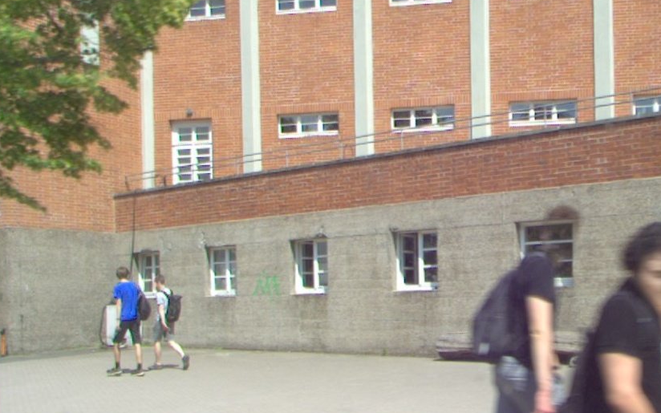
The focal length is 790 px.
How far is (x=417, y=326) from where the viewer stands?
1593 centimetres

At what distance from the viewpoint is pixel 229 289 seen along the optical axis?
20.1 m

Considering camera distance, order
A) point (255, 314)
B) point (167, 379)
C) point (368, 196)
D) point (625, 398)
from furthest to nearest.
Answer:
point (255, 314) > point (368, 196) > point (167, 379) > point (625, 398)

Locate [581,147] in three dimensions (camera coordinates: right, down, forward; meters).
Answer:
(4.47, -1.04, 13.80)

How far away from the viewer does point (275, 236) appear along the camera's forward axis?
742 inches

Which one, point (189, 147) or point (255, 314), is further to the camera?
point (189, 147)

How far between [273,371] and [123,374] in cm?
268

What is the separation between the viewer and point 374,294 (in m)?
16.7

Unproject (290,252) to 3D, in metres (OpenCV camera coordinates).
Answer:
(-0.88, 1.03, 18.53)

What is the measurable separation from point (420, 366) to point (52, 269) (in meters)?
11.5

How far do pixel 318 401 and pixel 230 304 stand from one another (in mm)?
9799

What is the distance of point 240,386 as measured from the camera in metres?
12.2

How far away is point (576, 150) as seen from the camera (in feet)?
45.3

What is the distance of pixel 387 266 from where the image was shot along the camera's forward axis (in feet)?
54.3

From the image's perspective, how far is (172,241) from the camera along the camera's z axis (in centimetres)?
2139

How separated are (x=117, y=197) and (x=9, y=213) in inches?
117

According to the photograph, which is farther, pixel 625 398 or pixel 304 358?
pixel 304 358

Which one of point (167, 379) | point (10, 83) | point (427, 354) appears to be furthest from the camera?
point (427, 354)

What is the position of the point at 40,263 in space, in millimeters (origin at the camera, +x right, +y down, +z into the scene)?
(-7248, 1456, 21336)

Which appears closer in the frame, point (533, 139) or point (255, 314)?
point (533, 139)

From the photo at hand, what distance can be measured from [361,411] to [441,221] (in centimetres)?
699

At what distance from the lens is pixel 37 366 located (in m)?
16.4

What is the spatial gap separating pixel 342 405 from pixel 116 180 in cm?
1492
